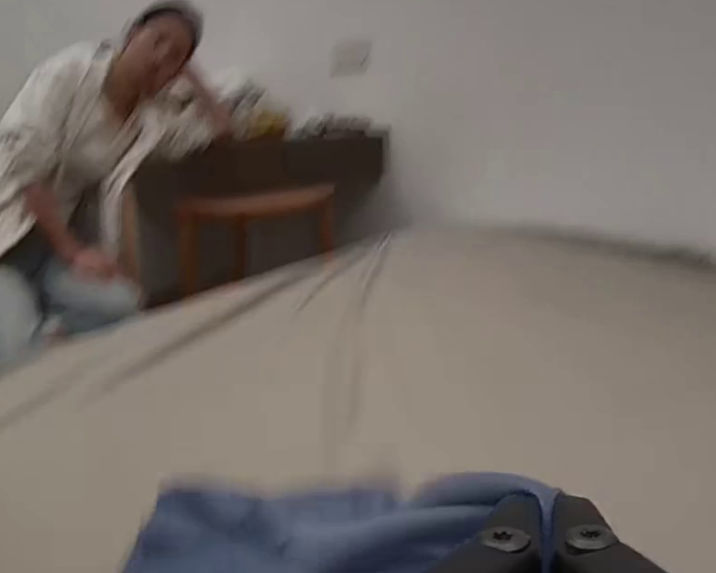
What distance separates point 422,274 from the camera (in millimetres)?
1074

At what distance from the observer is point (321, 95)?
1.832m

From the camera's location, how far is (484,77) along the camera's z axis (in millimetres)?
1365

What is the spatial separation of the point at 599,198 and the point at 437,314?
2.125ft

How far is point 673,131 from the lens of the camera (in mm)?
1039

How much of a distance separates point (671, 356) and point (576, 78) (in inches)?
32.76

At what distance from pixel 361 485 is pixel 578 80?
1.139 meters

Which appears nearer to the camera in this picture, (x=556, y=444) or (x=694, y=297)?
(x=556, y=444)

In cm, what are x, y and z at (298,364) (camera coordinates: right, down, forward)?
(-8.4, 10.4, 72.1)

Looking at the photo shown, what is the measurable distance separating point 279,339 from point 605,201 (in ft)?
2.934

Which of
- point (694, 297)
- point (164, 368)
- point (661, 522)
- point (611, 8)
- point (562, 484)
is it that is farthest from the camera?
point (611, 8)

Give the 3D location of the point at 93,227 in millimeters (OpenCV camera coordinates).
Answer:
(-627, -124, 1149)

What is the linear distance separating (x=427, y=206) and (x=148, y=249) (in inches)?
32.57

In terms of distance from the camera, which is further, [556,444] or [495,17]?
[495,17]

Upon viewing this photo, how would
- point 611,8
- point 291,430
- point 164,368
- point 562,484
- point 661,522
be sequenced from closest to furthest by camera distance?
point 661,522 < point 562,484 < point 291,430 < point 164,368 < point 611,8

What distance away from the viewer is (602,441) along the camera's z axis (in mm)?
501

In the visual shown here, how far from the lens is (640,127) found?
109.4cm

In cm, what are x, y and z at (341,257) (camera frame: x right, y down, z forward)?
(-3.9, -6.6, 120.9)

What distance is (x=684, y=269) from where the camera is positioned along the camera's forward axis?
104.1 centimetres

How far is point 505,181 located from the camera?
1.397 meters

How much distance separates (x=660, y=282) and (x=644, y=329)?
277mm

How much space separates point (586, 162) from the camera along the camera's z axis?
1218mm
